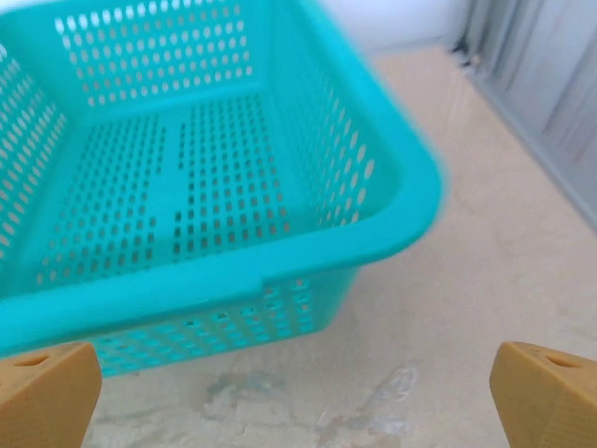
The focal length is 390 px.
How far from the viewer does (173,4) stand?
1.139 feet

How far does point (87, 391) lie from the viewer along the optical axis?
0.298 feet

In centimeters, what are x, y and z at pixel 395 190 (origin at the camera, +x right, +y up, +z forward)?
(3.7, 1.3, 14.8)

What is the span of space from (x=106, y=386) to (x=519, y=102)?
452mm

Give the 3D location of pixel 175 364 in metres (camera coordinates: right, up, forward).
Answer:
(-0.074, -0.084, 0.234)

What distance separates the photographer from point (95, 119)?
384mm

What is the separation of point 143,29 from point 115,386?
0.307 metres

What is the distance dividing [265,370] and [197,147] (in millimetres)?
206

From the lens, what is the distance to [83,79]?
372 millimetres

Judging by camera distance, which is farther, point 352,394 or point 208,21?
point 208,21

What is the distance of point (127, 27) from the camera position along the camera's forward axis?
35.2cm

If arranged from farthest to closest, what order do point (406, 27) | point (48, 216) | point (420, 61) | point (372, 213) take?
point (406, 27) > point (420, 61) > point (48, 216) > point (372, 213)

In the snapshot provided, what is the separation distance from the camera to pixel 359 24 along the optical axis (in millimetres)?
460

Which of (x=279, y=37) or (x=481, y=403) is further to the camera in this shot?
(x=279, y=37)

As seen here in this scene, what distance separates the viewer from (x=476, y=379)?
21.7 centimetres

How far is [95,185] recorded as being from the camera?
330 millimetres

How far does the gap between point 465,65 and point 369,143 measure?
32.8 centimetres

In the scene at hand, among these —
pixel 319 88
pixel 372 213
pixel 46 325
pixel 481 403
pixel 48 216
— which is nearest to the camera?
pixel 46 325

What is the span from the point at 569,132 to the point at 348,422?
1.075ft

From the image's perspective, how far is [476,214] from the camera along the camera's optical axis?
0.933 feet

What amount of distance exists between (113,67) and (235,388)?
0.321 meters

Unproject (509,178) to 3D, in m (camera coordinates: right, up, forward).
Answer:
(0.163, 0.035, 0.304)
